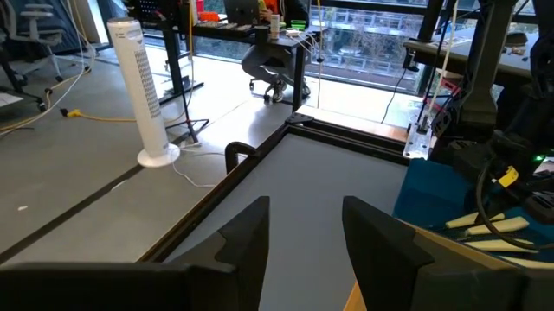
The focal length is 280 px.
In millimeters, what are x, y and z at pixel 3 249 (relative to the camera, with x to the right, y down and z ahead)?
(-1355, 447, 1366)

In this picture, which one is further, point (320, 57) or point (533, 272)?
point (320, 57)

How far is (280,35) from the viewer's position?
197.2 centimetres

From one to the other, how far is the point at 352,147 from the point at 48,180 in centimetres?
201.2

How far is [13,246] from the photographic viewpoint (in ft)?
4.534

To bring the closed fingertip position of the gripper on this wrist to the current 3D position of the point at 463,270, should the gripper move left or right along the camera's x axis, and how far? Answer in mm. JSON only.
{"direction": "right", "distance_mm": 24}

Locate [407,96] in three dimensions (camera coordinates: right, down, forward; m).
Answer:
(1.377, -0.672, 3.013)

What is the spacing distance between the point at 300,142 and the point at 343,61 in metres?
2.930

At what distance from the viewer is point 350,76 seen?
10.700 ft

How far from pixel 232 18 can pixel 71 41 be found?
246.3 cm

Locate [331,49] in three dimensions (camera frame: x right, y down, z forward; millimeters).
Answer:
(613, -1280, 3284)

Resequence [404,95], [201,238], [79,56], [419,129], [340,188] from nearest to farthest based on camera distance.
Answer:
[201,238]
[340,188]
[419,129]
[404,95]
[79,56]

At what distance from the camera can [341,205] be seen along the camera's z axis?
0.511 meters

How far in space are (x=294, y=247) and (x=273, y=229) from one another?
4.8 cm

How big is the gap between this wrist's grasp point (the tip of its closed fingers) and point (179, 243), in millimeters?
379

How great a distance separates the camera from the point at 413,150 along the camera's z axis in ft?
2.069

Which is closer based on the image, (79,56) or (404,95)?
(404,95)

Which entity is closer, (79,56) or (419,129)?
(419,129)

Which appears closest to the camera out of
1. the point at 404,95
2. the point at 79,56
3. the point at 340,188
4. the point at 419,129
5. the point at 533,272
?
the point at 533,272

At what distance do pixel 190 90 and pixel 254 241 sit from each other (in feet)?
10.296

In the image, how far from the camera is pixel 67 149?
81.52 inches

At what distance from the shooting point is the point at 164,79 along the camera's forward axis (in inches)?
123.04

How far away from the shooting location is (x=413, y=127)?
2.348 feet

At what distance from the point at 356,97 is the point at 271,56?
41.45 inches

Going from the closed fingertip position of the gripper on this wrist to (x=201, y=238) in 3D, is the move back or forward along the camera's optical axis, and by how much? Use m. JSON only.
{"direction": "forward", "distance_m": 0.332}

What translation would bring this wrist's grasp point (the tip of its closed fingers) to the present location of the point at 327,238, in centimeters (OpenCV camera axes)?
(6.7, 10.9, 33.9)

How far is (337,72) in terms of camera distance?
3321 millimetres
